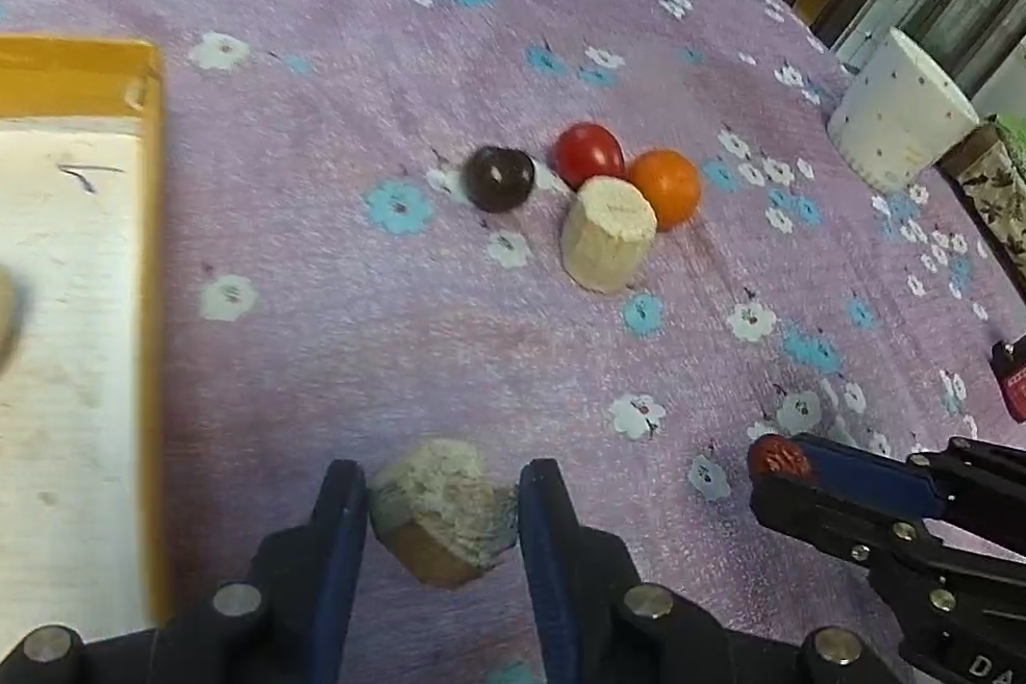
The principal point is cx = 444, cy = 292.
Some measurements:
**Give three numbers, x, y, z, in mm: the position of the pale rough chunk relative to the camera, with axes x right, y forward, z up.**
(1, 104, -34)

